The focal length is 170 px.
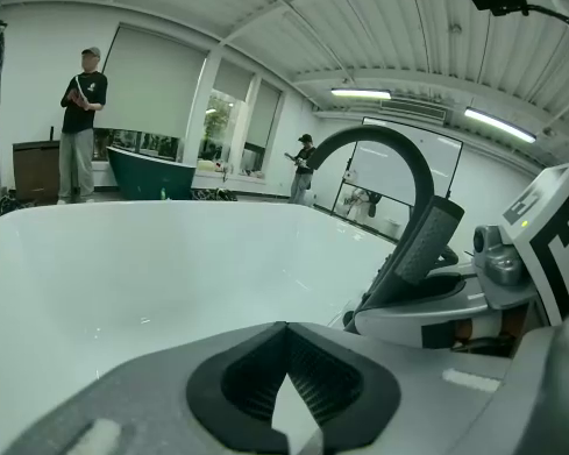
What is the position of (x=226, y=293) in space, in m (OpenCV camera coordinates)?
(-0.290, 0.329, 0.816)

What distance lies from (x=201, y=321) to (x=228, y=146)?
342.8cm

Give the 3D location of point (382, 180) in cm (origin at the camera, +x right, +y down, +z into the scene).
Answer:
(111.8, -54.6, 185.9)

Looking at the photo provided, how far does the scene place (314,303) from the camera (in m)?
0.917

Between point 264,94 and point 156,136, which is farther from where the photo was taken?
point 264,94

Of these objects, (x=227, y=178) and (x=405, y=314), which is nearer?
(x=405, y=314)

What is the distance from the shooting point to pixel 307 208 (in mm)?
1145

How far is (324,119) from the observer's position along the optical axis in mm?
4268

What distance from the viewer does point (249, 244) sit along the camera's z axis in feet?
2.865

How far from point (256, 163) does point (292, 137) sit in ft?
3.617

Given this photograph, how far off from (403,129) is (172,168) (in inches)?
108.69

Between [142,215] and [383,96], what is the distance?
11.612 feet

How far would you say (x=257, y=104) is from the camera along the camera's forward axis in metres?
3.202

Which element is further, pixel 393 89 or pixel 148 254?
pixel 393 89

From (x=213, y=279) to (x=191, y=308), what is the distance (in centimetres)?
16.4

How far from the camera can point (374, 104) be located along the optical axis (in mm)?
3180

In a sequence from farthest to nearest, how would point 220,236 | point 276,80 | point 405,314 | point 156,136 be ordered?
point 276,80 → point 156,136 → point 220,236 → point 405,314

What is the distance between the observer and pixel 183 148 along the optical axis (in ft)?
8.731

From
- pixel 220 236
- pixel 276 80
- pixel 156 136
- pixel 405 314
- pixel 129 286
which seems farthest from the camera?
pixel 276 80

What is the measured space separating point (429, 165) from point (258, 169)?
3.315 m

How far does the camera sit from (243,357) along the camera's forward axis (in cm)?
6.5

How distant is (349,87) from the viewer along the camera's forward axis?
2.661 meters

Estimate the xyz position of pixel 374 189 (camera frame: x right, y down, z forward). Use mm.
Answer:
(1044, -459, 1926)
